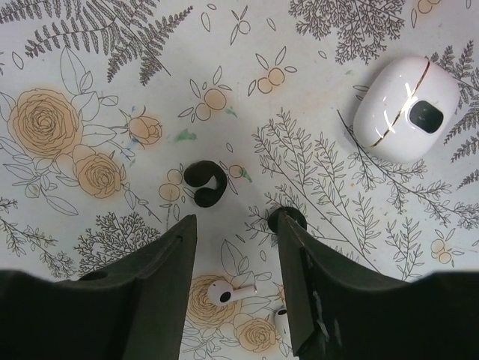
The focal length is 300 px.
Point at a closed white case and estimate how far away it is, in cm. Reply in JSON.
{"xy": [408, 111], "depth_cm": 14.8}
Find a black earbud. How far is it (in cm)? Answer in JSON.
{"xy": [202, 181], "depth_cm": 17.4}
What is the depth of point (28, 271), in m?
0.185
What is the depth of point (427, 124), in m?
0.150
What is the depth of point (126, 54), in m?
0.161
